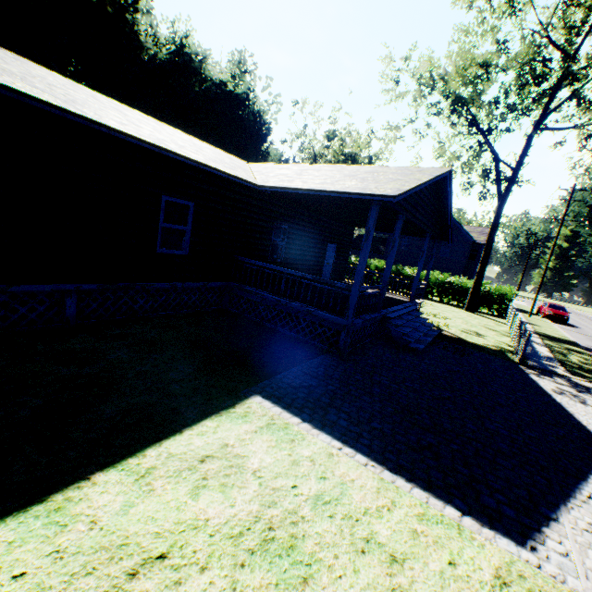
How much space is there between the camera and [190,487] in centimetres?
347

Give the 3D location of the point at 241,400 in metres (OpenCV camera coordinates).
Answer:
(-1.00, 1.92, 5.46)

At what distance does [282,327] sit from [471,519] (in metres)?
7.25

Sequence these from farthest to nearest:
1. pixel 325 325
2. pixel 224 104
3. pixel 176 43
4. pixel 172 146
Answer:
pixel 224 104, pixel 176 43, pixel 325 325, pixel 172 146

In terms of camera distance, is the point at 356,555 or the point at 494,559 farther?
the point at 494,559

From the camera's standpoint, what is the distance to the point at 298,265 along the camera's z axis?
14.6 m

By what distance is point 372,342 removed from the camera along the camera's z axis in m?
10.5

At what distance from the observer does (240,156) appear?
41.7 metres

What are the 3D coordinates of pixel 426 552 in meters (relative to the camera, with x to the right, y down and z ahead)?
(1.43, 2.80, 3.23)

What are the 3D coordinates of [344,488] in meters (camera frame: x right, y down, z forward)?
(0.64, 2.53, 3.88)

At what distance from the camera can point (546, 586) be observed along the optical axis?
122 inches

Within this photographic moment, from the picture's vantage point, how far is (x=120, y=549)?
271cm

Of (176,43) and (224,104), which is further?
(224,104)

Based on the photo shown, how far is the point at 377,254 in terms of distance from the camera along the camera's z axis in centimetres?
4231

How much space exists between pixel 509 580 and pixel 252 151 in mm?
45471

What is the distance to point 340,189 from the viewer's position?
7961 mm

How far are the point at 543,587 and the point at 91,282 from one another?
9.30m

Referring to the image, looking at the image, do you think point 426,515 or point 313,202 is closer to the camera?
point 426,515

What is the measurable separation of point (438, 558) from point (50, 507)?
407 cm

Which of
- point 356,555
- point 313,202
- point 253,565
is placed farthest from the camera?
point 313,202

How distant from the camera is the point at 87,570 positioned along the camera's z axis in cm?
251

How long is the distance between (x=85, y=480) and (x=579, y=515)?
21.3ft

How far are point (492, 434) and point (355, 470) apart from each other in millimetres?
3509
